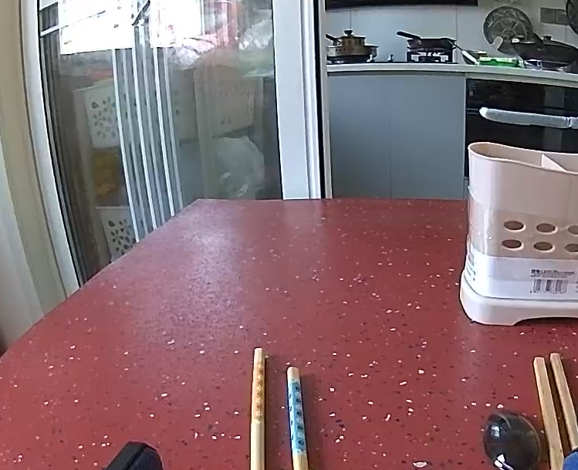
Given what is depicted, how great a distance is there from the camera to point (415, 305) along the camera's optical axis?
1.254 feet

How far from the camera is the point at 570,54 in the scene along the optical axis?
1732 mm

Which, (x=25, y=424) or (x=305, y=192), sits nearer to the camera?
(x=25, y=424)

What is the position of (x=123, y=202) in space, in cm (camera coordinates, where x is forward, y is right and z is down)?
(102.2, -37.0, -8.0)

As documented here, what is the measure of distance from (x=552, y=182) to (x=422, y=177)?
6.110ft

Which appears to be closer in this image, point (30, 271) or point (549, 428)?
point (549, 428)

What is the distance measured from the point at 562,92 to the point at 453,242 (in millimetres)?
1651

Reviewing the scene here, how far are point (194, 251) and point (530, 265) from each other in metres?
0.374

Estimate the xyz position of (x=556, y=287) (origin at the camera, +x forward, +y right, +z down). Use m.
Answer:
(0.318, 0.202, 0.035)

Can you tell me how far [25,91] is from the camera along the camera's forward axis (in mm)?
977

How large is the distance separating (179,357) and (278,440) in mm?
123

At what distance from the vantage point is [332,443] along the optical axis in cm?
24.2

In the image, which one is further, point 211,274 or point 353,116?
point 353,116

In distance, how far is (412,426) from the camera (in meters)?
0.247

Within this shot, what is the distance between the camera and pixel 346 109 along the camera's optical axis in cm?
213.3

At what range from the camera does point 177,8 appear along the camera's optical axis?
2.536 ft

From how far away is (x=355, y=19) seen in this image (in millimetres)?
2429
